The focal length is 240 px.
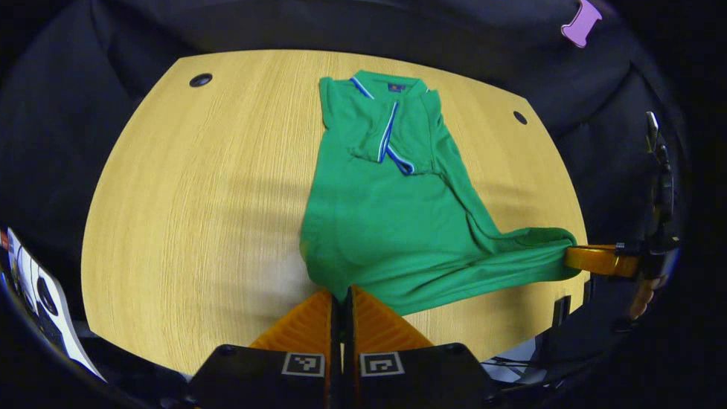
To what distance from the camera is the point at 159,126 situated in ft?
0.902

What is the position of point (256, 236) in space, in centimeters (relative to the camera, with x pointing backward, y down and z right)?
(-25.9, 4.4, -12.6)

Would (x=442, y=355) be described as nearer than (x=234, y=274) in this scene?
Yes

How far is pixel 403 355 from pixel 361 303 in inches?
2.26

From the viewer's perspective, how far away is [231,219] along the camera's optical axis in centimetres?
25.9

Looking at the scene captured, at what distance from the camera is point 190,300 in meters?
0.208

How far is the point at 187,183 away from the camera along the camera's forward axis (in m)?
0.260

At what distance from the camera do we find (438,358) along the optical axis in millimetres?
67

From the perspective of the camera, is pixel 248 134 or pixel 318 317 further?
pixel 248 134

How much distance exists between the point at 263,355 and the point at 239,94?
0.426 m

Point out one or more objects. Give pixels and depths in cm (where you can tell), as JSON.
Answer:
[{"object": "green polo shirt", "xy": [391, 220]}, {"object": "wooden table", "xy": [198, 206], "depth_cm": 25.4}]

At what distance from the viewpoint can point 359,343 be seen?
0.088 metres

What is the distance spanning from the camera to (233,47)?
0.381 m

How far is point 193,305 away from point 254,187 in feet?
0.627

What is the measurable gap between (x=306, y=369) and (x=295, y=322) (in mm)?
44

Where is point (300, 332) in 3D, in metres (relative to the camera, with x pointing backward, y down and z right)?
(-0.094, 0.069, -0.028)

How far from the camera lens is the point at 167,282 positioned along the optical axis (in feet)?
0.678

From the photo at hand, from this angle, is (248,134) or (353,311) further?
(248,134)
